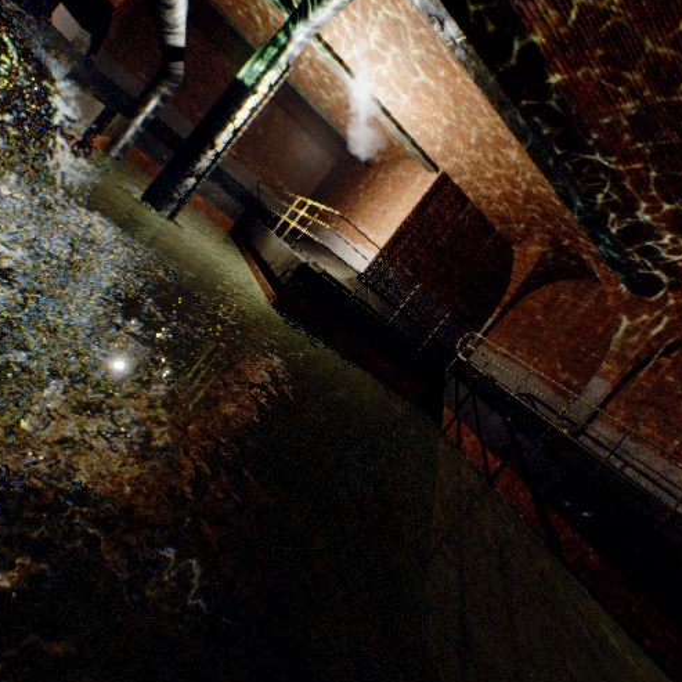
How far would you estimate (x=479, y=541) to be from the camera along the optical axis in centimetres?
887

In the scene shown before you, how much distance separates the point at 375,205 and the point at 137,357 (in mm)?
8436

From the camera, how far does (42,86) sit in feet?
17.2

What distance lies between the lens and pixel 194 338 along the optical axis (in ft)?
43.3

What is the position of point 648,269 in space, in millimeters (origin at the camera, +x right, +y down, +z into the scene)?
(6659, -1562, 8967)

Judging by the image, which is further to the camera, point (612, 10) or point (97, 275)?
point (97, 275)

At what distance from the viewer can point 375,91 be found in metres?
10.7

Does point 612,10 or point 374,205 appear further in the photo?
point 374,205

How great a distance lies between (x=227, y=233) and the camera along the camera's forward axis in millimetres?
18487

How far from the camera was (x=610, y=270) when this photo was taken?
10.4 metres

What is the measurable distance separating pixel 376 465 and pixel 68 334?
335 inches

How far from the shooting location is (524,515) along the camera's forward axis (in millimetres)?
8402

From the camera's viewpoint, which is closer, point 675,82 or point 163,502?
point 675,82

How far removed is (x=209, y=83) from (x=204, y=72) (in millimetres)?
437

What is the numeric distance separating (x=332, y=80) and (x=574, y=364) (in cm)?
1091

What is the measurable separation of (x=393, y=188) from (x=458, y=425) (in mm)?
7839

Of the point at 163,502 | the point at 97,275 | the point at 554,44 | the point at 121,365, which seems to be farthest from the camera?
the point at 121,365

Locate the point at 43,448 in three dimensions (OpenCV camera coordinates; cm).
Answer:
(-490, 174, 798)

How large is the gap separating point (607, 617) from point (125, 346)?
12246 millimetres

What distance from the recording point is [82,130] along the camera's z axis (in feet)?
28.8

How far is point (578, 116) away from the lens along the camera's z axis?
256 inches

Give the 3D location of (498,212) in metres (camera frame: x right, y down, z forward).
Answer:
(4.66, -3.81, 12.44)

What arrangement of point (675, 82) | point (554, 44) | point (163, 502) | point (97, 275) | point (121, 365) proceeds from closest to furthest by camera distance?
1. point (675, 82)
2. point (554, 44)
3. point (163, 502)
4. point (97, 275)
5. point (121, 365)
